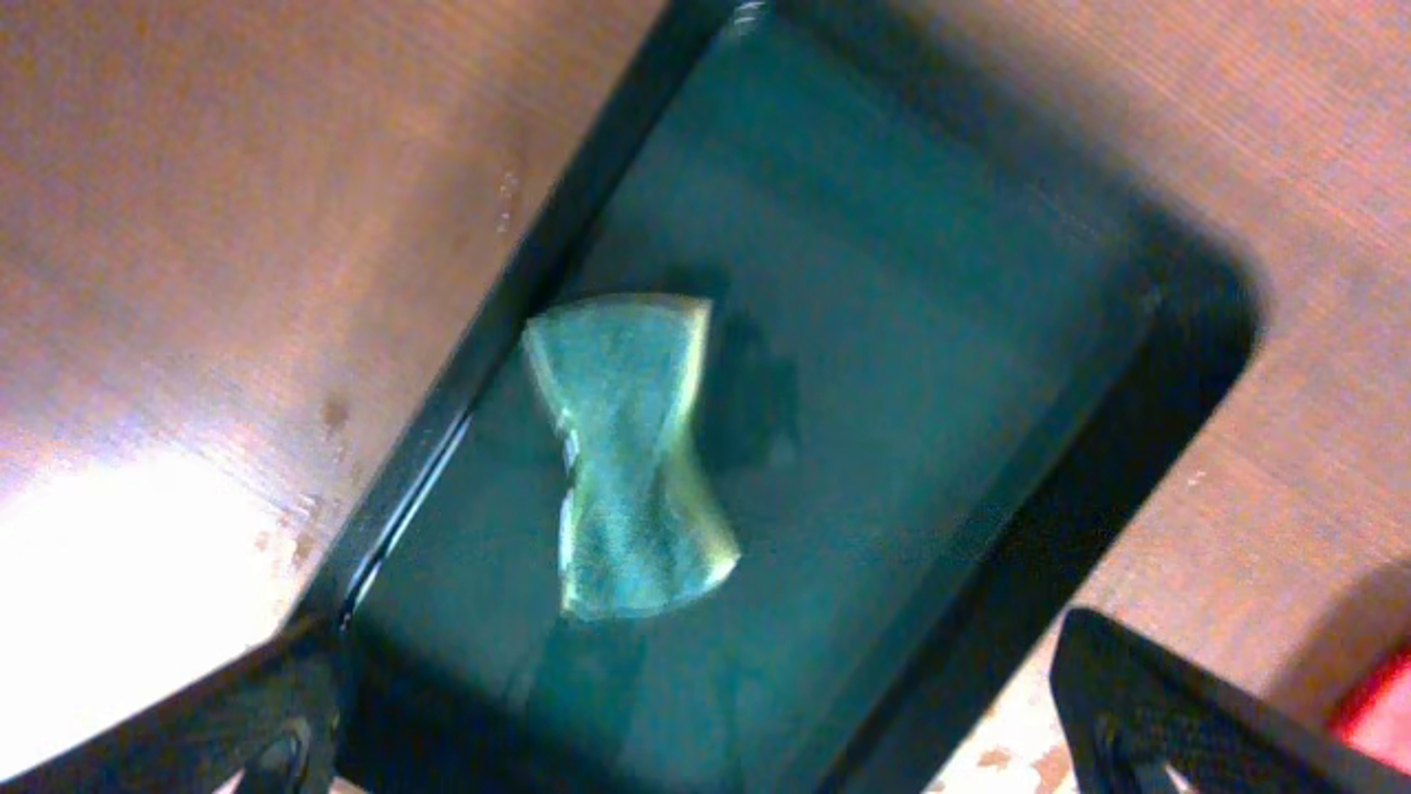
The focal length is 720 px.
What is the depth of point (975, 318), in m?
0.24
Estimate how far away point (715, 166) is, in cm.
22.7
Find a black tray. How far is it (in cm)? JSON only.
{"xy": [982, 331], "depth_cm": 23.6}
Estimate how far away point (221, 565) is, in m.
0.24
